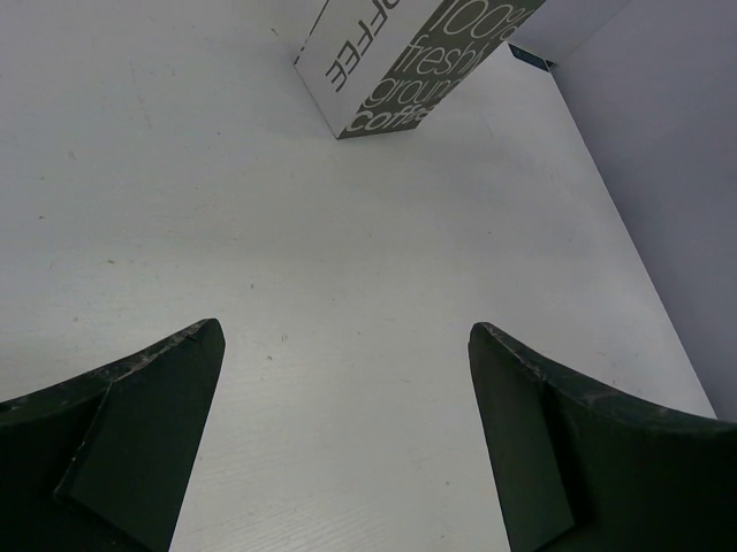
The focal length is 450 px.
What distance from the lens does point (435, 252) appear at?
459 millimetres

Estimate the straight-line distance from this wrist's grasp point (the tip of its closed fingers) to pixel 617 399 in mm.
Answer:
85

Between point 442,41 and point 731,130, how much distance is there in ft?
1.863

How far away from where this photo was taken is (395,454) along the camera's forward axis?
0.340m

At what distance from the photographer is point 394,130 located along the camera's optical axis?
0.501m

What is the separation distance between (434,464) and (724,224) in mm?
634

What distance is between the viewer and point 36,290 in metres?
0.259

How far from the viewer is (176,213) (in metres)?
0.326

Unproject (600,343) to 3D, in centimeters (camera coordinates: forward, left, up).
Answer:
(55.8, -29.9, -7.8)

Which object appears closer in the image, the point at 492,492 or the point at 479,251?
the point at 492,492

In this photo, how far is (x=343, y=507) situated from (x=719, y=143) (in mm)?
768

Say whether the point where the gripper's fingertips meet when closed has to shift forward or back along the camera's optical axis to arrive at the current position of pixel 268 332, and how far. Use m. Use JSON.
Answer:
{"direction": "forward", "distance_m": 0.176}

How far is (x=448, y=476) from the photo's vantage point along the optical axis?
357 mm

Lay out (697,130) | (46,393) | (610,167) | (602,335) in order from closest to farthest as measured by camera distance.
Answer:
1. (46,393)
2. (602,335)
3. (697,130)
4. (610,167)

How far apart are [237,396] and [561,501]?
0.246 m

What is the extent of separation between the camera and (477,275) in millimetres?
480

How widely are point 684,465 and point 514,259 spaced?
0.501m

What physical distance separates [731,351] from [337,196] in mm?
661

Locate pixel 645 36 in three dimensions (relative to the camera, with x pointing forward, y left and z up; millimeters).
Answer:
(763, -488, 418)

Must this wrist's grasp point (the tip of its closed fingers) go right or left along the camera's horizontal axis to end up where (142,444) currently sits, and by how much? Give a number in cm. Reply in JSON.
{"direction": "left", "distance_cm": 4.1}

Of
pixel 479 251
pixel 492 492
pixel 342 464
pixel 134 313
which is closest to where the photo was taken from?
pixel 134 313

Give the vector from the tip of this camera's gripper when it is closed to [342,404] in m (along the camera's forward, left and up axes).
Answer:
(0.184, 0.007, -0.075)

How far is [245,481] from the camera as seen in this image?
0.907ft

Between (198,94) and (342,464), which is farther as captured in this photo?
(198,94)

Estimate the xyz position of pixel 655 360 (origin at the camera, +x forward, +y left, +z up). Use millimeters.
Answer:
(616, -407, -110)

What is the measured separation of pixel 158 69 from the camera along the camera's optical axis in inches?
14.49

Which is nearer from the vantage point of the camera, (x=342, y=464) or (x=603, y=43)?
(x=342, y=464)
